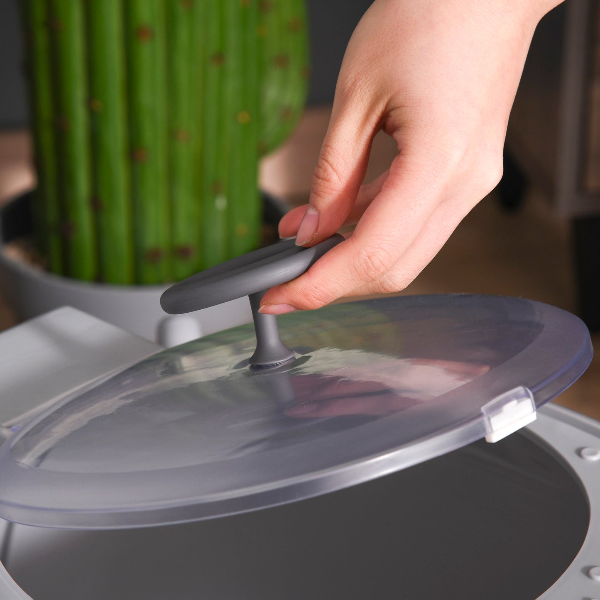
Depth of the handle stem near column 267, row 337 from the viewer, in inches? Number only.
17.9
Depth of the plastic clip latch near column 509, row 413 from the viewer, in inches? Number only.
15.7
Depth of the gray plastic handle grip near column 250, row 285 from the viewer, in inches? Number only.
16.6
